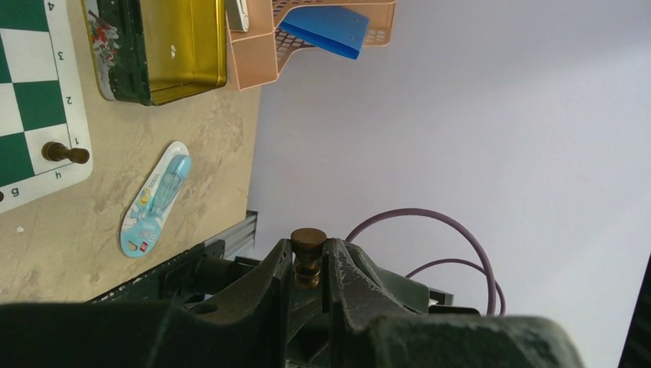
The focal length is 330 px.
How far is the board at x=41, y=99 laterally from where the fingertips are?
22.8 centimetres to the left.

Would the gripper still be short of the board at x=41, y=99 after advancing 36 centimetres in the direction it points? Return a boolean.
False

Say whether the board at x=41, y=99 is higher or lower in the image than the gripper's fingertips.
Higher.

